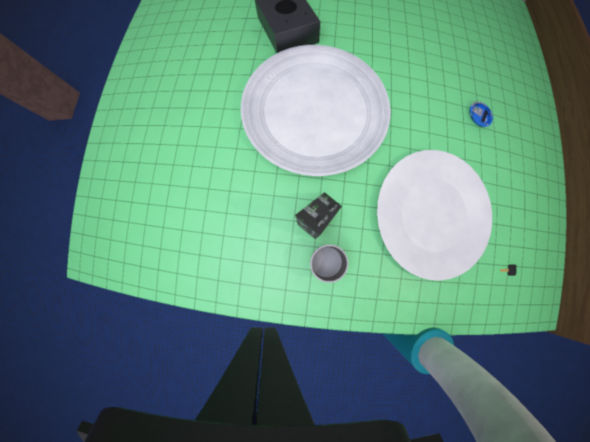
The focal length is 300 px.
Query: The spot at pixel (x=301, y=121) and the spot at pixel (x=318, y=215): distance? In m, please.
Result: Around 0.218 meters
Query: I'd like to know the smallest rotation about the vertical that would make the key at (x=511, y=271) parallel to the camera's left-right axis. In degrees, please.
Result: Around 3°
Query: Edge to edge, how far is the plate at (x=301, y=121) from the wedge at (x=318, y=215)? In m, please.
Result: Around 0.031 meters
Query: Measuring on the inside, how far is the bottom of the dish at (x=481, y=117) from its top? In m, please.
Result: Around 0.013 meters
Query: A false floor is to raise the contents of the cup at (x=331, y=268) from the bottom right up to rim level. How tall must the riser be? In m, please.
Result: Around 0.058 meters
